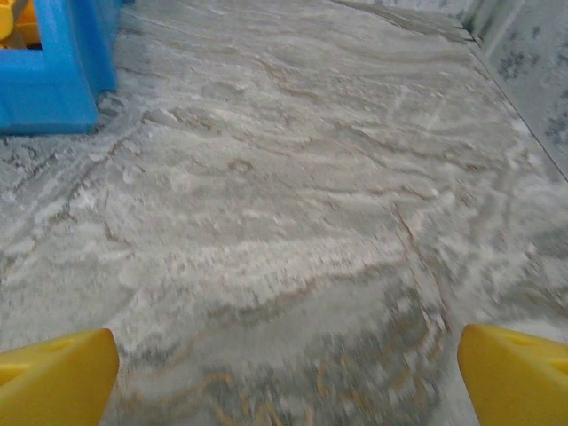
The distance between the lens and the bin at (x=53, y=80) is 0.16 m.
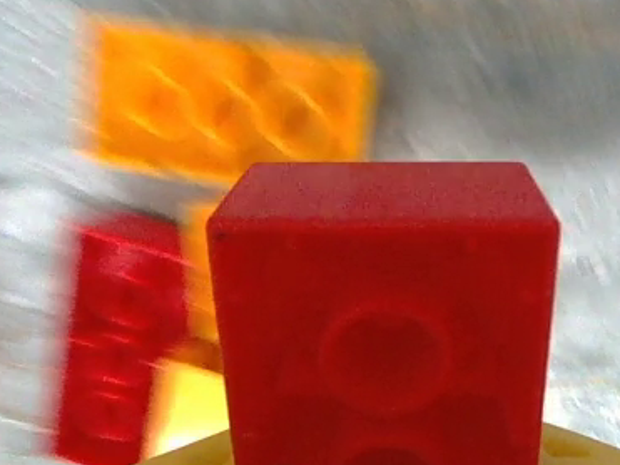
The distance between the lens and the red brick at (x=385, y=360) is 0.06 m.
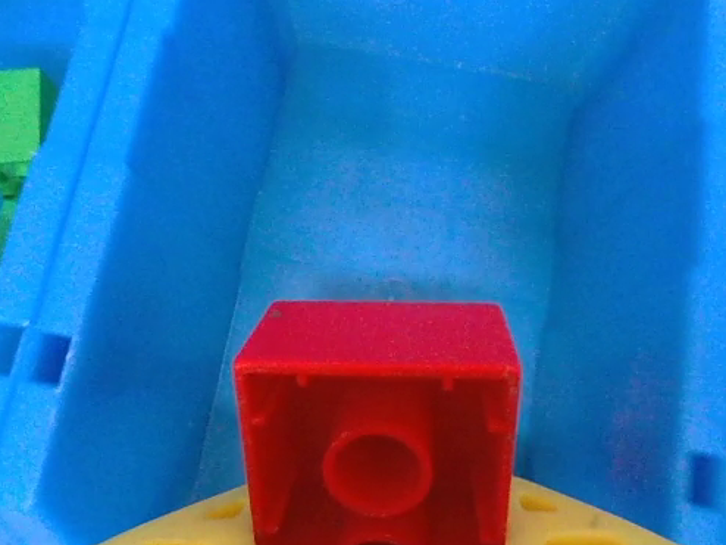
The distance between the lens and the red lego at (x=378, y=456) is 0.06 m.
